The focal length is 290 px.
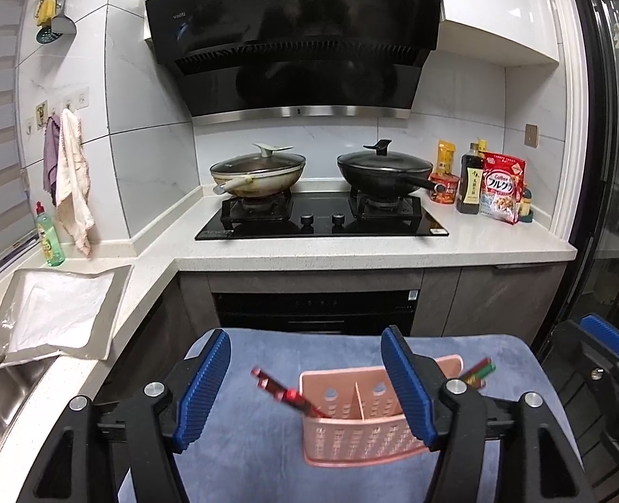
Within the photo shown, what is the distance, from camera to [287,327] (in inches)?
32.72

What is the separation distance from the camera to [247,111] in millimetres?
1013

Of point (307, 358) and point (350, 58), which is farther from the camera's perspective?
point (350, 58)

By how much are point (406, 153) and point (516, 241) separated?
1.993 feet

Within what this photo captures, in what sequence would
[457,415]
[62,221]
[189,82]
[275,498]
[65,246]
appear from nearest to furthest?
1. [457,415]
2. [275,498]
3. [62,221]
4. [65,246]
5. [189,82]

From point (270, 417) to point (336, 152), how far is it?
104.2 centimetres

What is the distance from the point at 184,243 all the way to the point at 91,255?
1.073ft

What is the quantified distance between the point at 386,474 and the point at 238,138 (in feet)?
3.983

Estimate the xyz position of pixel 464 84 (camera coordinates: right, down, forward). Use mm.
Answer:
(699, -750, 976)

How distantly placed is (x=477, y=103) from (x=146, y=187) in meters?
1.391

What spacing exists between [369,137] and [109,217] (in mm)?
1015

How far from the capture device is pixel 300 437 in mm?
340

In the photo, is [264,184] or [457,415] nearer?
[457,415]

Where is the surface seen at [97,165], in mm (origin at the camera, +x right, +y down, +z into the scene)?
(-576, -237, 594)

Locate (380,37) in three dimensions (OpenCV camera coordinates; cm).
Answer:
(21.5, -64.0, 65.5)

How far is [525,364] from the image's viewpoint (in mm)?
406

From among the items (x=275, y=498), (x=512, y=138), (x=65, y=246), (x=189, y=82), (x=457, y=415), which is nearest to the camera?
(x=457, y=415)

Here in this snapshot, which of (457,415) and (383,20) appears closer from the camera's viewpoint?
(457,415)

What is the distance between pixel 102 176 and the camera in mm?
608

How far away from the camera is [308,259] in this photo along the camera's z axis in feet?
2.317

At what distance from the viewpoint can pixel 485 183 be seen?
91.3cm

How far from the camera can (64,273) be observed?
568 millimetres

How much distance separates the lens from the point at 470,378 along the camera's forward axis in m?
0.208
